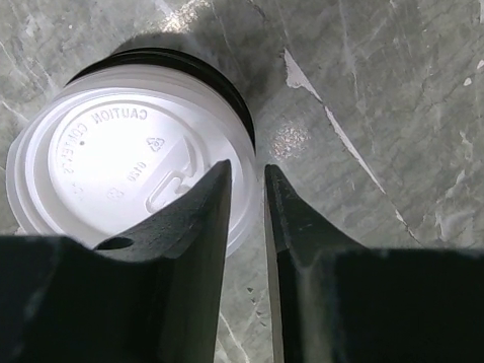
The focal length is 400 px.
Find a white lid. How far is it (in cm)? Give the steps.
Position in the image: (133, 134)
Opposite edges: (10, 150), (254, 163)
Size in the image = √((254 - 10)² + (163 - 150)²) = 244 px
True size ≈ 9.4 cm
Distance from the camera = focal length × true size / size in the image = 400 × 9.4 / 244 = 15.4 cm
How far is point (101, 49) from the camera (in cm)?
19.0
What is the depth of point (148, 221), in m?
0.090
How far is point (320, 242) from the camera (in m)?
0.077
